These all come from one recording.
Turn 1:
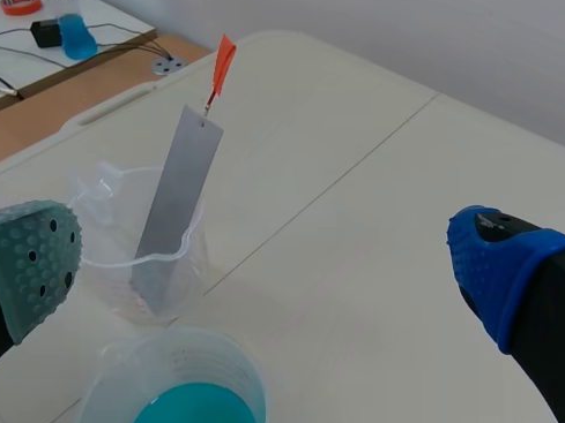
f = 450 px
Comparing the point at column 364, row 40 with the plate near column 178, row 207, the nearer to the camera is the plate near column 178, row 207.
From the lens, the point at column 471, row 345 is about three hundred thirty-three millimetres away.
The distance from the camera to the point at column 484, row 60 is six hundred eighteen millimetres.
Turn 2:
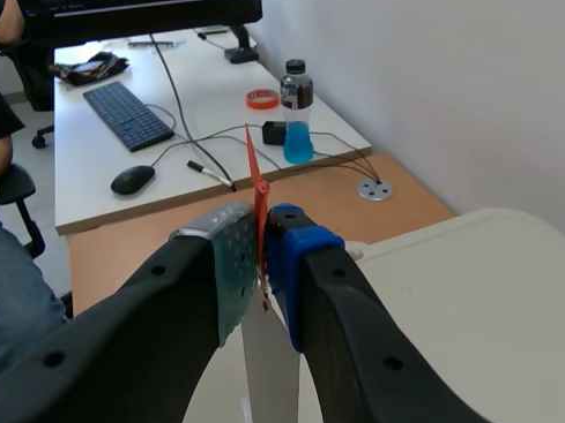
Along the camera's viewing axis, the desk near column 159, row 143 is one thousand one hundred twenty-eight millimetres out.
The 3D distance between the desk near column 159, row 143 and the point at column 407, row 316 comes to eight hundred sixty-four millimetres.
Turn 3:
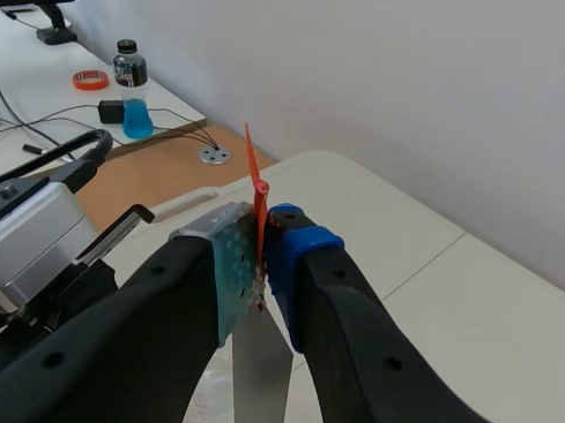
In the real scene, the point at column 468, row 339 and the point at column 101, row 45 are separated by one thousand five hundred forty-two millimetres, point to point.
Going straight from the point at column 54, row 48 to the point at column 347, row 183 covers one thousand two hundred sixty-four millimetres.
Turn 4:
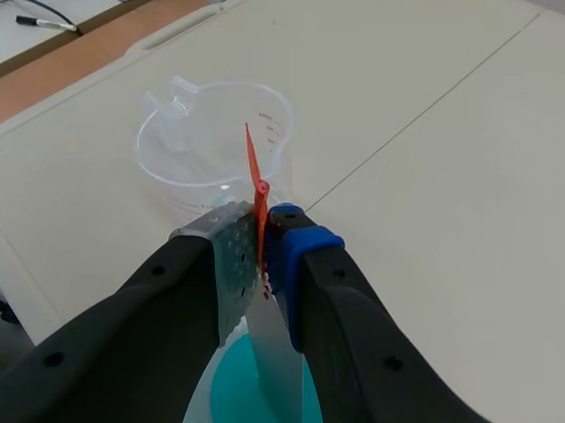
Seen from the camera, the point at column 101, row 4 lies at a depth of nine hundred forty-two millimetres.
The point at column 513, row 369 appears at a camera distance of two hundred sixty millimetres.
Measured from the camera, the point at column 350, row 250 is three hundred fourteen millimetres away.
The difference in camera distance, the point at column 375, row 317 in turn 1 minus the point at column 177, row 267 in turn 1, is forty-eight millimetres.
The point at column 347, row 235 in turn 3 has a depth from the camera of five hundred eighty-five millimetres.
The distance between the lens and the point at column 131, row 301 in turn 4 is eighty millimetres.
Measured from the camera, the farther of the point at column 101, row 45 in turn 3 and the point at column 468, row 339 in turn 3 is the point at column 101, row 45 in turn 3.
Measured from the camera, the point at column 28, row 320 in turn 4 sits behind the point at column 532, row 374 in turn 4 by forty-nine millimetres.
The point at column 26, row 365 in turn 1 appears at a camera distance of three hundred thirty millimetres.
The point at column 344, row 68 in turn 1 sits five hundred seventy-seven millimetres from the camera.
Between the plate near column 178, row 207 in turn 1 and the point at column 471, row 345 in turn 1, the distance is two hundred thirty-nine millimetres.
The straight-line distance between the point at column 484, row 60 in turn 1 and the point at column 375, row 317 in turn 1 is four hundred fifty-three millimetres.
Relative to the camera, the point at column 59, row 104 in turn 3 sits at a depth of one thousand two hundred four millimetres.
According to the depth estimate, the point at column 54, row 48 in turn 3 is one thousand four hundred eighty-three millimetres from the camera.
